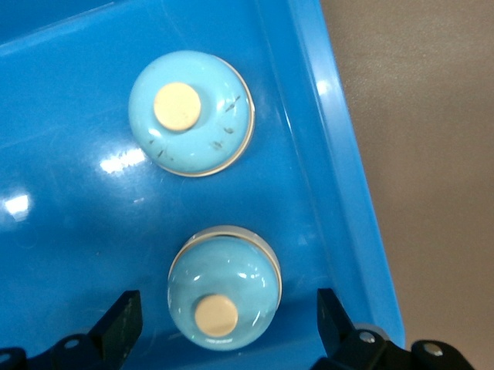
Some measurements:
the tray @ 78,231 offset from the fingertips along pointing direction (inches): 0.8
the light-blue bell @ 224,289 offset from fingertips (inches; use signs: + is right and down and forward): (+0.0, -0.5, -0.9)
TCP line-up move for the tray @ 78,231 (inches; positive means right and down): (-3.6, -1.2)
